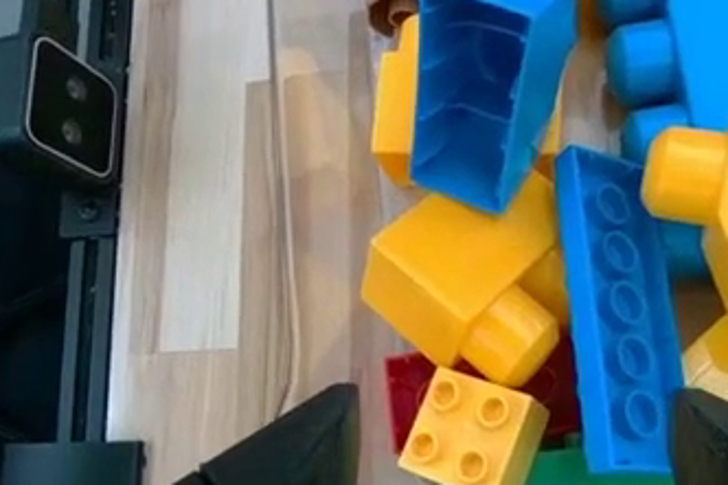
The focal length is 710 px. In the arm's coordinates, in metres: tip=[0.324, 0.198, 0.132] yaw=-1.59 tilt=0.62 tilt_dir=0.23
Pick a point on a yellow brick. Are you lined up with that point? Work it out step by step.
Yellow brick: at (481, 422)
Going straight down, the gripper lands at: (551, 443)
Error right in the image ≈ -0.018 m
Error up in the image ≈ 0.006 m
Image right, in the arm's axes = (cos(yaw), sin(yaw)) = (cos(-1.59), sin(-1.59)) = (-0.019, -1.000)
Image up, in the arm's axes = (-sin(yaw), cos(yaw)) = (1.000, -0.019)
Move = error right × image right + error up × image up = -0.018 × (-0.019, -1.000) + 0.006 × (1.000, -0.019) = (0.006, 0.018) m
Goal = tip + move = (0.324, 0.198) + (0.006, 0.018) = (0.330, 0.216) m
Length of the move = √(0.006² + 0.018²) = 0.019 m
Lined up (within 0.02 m)? 0.019 < 0.02, so yes
